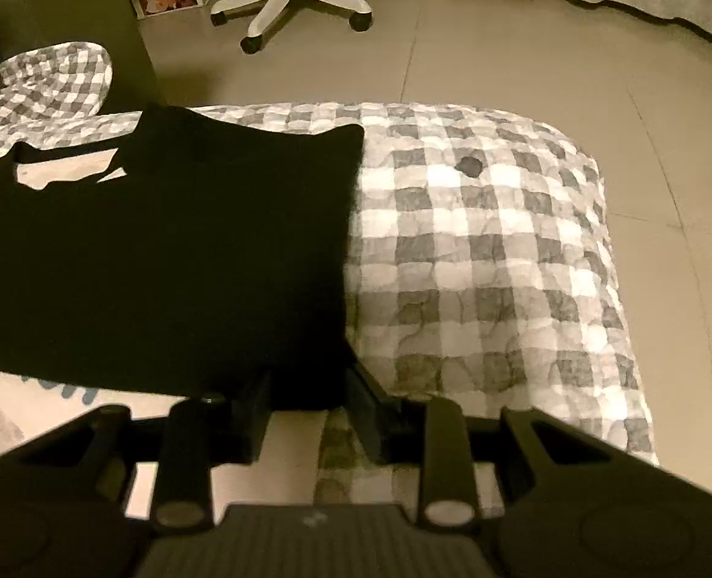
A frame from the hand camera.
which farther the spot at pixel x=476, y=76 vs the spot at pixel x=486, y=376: The spot at pixel x=476, y=76
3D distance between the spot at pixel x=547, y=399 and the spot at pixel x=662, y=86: 134.3 cm
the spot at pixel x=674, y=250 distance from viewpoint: 72.1 cm
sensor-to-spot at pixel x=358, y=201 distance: 23.7 cm
